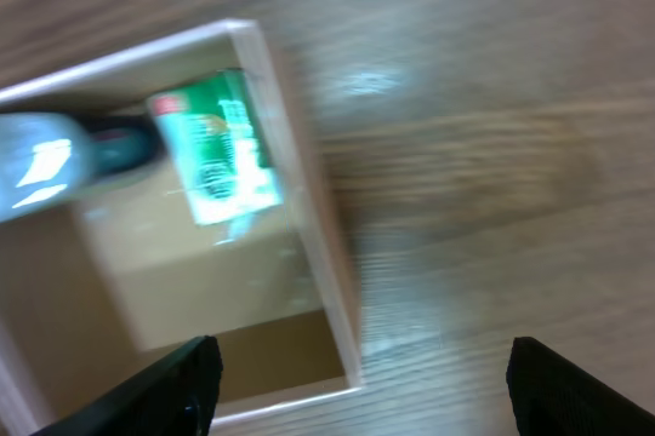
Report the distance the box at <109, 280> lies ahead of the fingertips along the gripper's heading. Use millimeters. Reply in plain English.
The approach-axis offset between the TCP and the box at <109, 280> is 178 millimeters.

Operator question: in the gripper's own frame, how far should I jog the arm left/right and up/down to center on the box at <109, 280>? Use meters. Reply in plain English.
The in-plane displacement from the gripper axis to the box at <109, 280> amounts to 0.191 meters to the left and 0.097 meters down.

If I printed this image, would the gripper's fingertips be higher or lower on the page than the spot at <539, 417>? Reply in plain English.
The gripper's fingertips are higher in the image.

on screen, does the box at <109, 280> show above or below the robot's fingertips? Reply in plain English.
In the picture, the box at <109, 280> is above the robot's fingertips.

